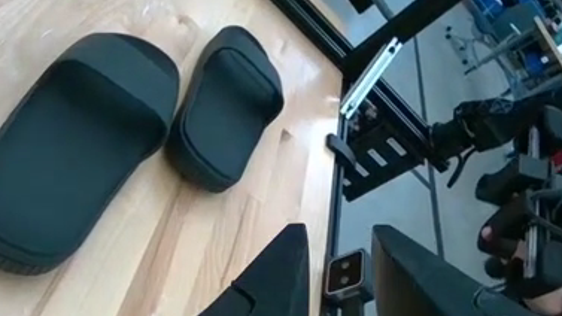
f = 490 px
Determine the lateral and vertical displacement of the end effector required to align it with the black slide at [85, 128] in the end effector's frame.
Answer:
15.6 centimetres left / 3.9 centimetres down
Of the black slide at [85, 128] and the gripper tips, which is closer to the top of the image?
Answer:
the black slide at [85, 128]
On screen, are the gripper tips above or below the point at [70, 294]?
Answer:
above
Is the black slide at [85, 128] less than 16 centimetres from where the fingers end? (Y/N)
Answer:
N
